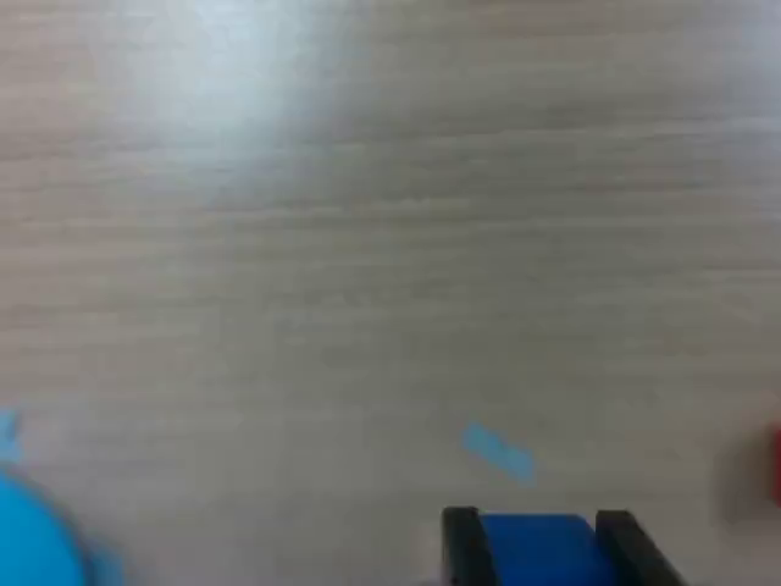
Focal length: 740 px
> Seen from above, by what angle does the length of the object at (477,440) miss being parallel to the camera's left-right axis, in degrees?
30
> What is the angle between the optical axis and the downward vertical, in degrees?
10
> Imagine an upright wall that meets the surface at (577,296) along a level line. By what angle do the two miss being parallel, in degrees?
90
